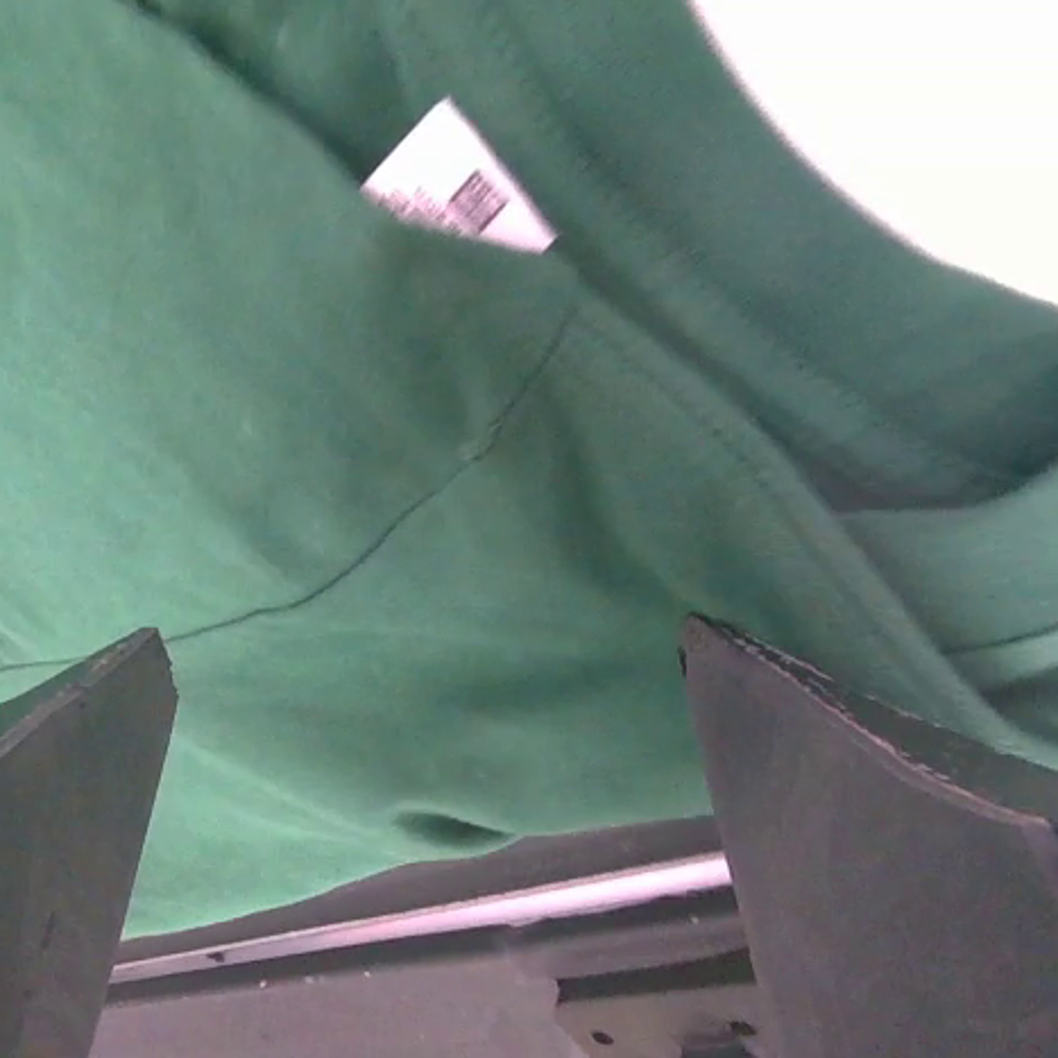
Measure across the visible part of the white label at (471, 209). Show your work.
Physical size ≈ 2.3 cm
Opposite edges: (403, 141), (510, 248)
Size in pixels = √((510 - 403)² + (248 - 141)²) = 151 px
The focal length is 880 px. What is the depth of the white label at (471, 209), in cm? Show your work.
Distance from the camera = focal length · physical size / size in pixels = 880 · 2.3 / 151 = 13.4 cm
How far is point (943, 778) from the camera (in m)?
0.078
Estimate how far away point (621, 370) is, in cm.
13.6
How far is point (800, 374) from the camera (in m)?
0.132
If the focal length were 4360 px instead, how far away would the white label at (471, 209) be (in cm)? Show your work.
Distance from the camera = focal length · physical size / size in pixels = 4360 · 2.3 / 151 = 66.4 cm
